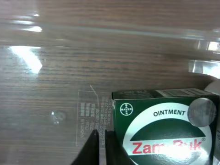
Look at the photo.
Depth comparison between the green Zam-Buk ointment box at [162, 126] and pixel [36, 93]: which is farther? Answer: Pixel [36, 93]
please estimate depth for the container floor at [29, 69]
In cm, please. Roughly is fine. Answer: About 12 cm
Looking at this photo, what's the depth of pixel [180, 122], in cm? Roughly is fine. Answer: About 9 cm
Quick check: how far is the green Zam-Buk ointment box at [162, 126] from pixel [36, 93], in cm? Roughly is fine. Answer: About 10 cm
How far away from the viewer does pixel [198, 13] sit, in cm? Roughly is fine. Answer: About 11 cm
